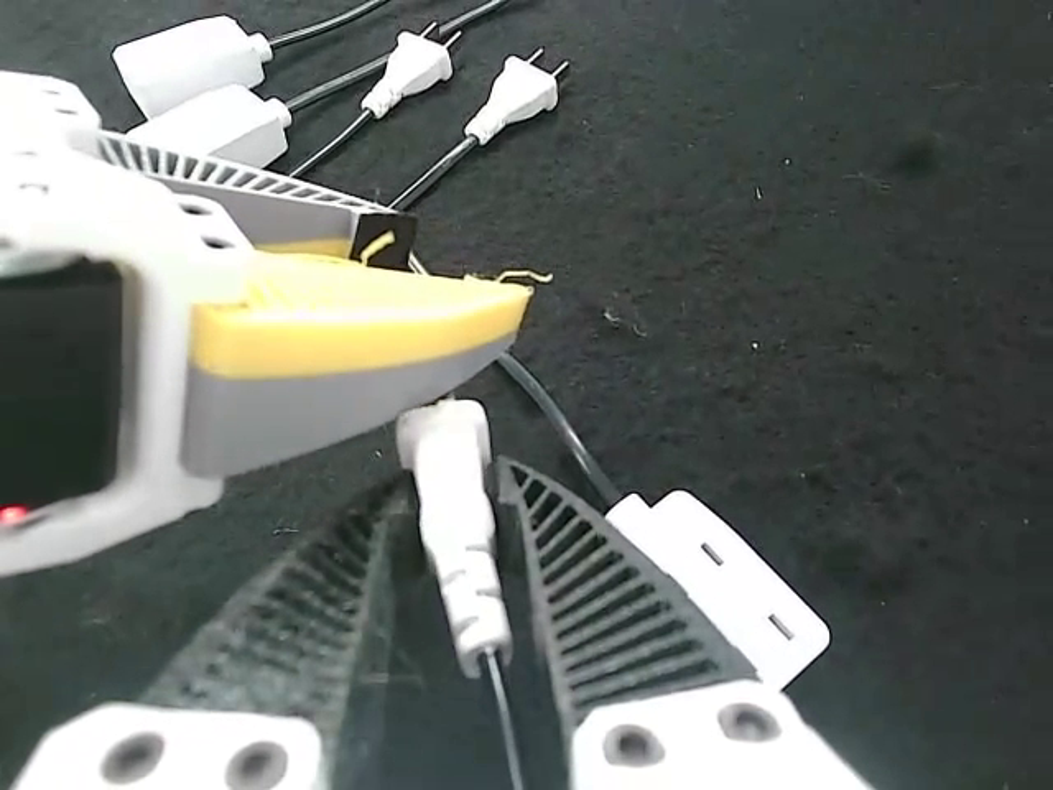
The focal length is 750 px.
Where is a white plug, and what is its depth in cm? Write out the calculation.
Position in the image: (170, 66)
Edge pixels: (126, 83), (266, 40)
Span in the image = √((266 − 126)² + (83 − 40)²) = 146 px
Real span ≈ 5.6 cm
Distance from the camera = focal length × real span ÷ span in the image = 750 × 5.6 ÷ 146 = 28.8 cm
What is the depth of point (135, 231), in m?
0.080
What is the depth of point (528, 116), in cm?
28.7
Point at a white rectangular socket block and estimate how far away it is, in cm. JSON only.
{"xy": [685, 539], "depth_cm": 18.0}
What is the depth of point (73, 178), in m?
0.078
